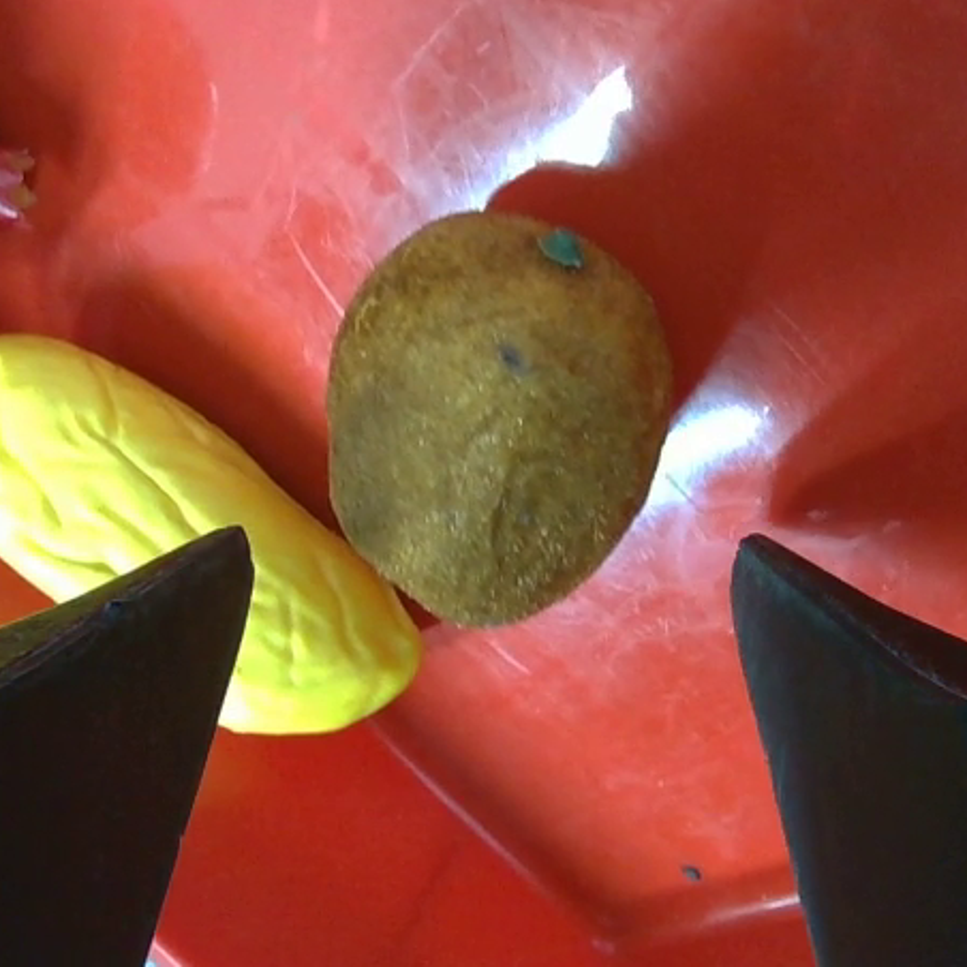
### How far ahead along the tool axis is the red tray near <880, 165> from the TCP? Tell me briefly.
2.8 cm in the pointing direction.

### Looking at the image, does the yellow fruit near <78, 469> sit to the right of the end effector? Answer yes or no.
No

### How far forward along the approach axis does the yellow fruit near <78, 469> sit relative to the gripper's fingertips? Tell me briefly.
2.4 cm.

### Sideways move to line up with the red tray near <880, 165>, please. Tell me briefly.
Close to 5.8 cm to the right.

